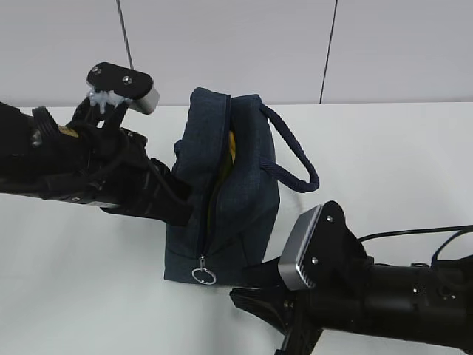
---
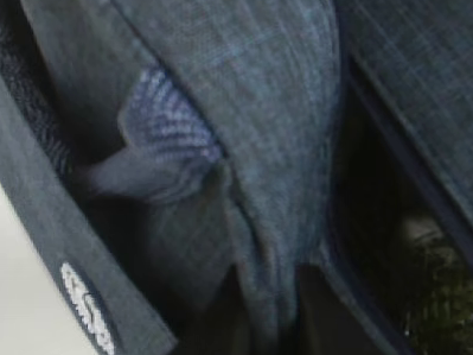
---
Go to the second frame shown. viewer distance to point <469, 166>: 11.0 cm
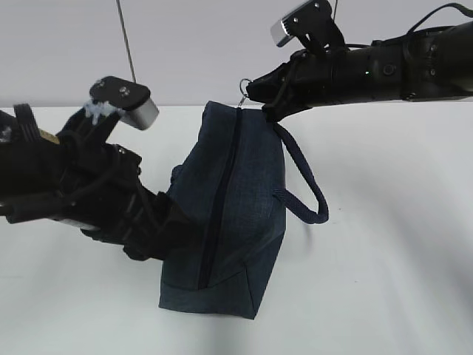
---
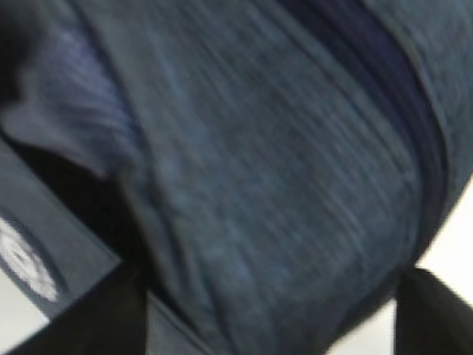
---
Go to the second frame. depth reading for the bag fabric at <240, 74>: 10.1 cm
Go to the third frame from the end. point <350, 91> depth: 12.1 cm
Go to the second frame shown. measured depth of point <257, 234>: 9.8 cm
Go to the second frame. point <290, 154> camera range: 10.2 cm
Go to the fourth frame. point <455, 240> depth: 29.1 cm
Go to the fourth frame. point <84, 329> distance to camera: 9.2 cm
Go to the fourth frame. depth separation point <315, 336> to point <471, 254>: 17.9 cm
